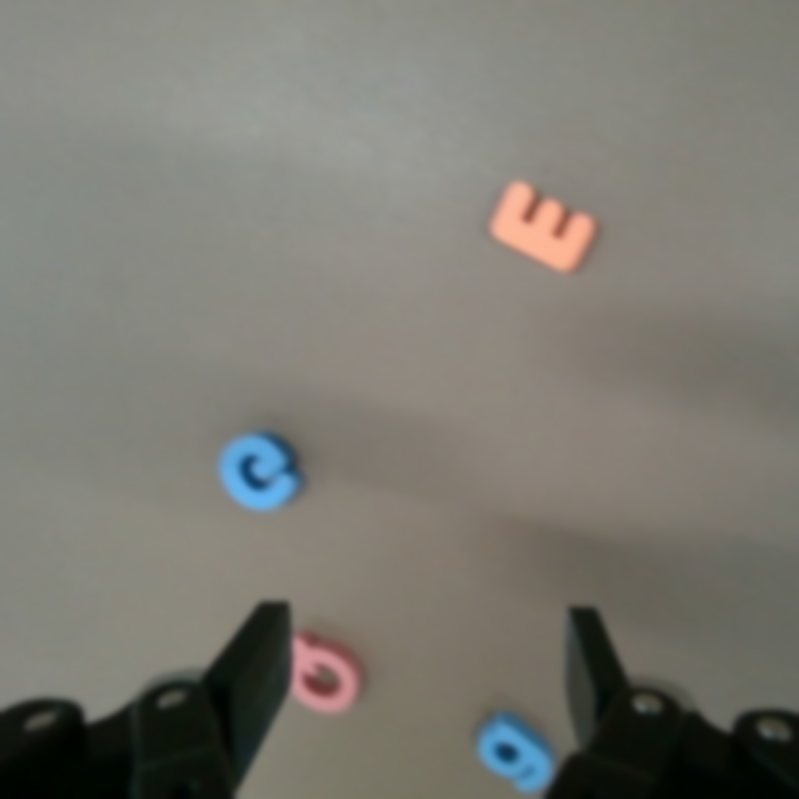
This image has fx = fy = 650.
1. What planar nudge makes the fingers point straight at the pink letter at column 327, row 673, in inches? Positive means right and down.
(-2.1, 2.7)
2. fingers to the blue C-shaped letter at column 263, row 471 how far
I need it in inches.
5.1
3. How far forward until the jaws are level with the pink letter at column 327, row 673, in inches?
4.7
